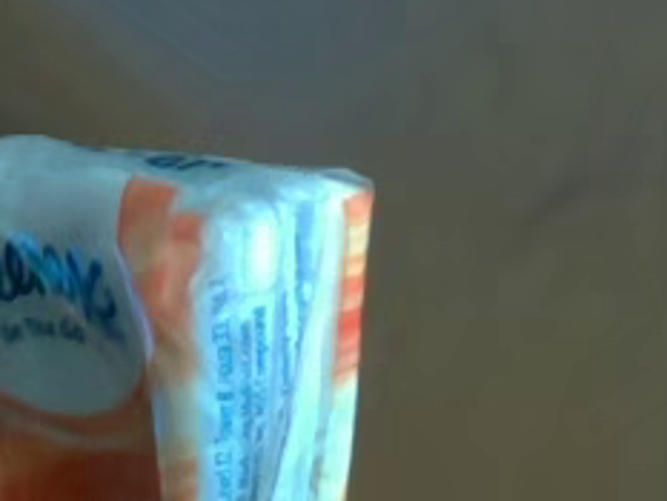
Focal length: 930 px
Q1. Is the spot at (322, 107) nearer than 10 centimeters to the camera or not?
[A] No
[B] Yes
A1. [A] No

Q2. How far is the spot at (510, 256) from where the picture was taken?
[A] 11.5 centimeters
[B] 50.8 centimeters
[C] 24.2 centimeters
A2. [C] 24.2 centimeters

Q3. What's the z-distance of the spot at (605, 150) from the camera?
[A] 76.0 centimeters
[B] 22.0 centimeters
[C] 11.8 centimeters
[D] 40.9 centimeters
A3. [B] 22.0 centimeters

